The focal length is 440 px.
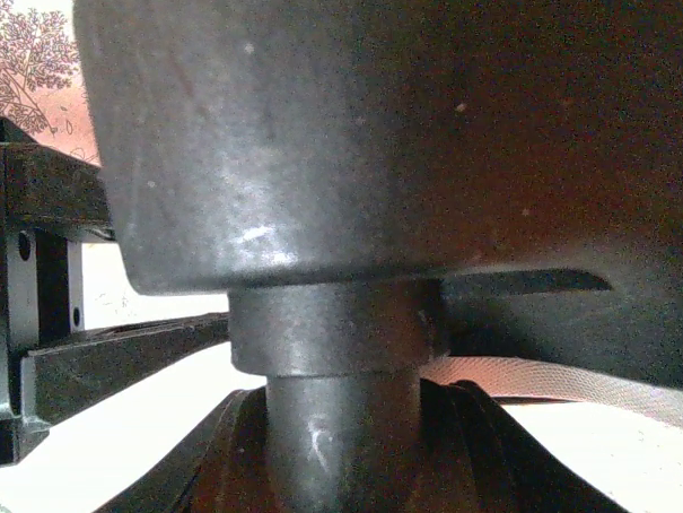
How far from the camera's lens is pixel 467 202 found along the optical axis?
0.056 m

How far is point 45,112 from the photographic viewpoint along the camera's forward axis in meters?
0.260

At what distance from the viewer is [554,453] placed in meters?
0.268

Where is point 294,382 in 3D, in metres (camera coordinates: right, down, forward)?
(-0.007, 0.019, 0.066)

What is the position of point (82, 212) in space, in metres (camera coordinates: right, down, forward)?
(-0.072, -0.012, 0.121)

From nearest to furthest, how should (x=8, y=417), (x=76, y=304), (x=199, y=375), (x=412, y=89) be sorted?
(x=412, y=89), (x=8, y=417), (x=76, y=304), (x=199, y=375)

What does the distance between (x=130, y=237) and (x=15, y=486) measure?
0.980 ft

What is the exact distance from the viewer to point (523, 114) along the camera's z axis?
0.056 meters

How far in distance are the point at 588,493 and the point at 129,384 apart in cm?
11.4

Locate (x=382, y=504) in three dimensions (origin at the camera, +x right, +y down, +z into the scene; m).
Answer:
(0.006, 0.038, 0.066)

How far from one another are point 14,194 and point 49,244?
46mm

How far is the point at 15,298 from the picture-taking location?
4.41 inches

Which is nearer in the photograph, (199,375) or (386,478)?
(386,478)

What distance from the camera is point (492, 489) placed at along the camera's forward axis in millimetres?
60

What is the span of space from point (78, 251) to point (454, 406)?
0.499 feet

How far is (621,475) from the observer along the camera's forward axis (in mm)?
268

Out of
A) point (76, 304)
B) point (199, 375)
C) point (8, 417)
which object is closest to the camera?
point (8, 417)

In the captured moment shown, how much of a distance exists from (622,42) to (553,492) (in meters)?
0.057

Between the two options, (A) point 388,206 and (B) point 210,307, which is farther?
(B) point 210,307

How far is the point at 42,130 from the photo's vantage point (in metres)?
0.260

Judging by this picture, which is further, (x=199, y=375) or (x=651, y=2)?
(x=199, y=375)

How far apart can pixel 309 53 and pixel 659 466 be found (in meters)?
0.333

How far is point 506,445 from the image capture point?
0.064 metres
